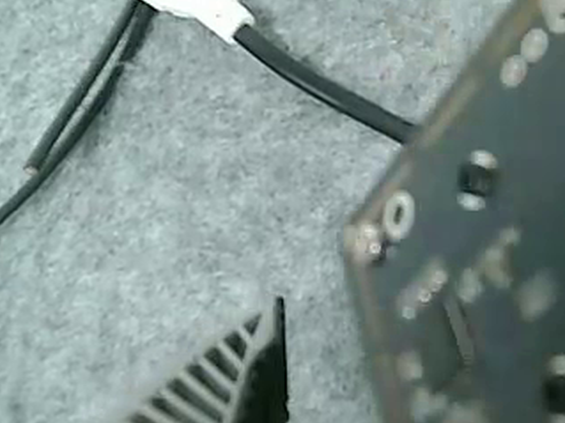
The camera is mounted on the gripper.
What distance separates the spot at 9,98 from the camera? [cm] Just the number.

21.6

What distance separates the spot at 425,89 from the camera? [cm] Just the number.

16.4

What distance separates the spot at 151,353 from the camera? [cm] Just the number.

17.4

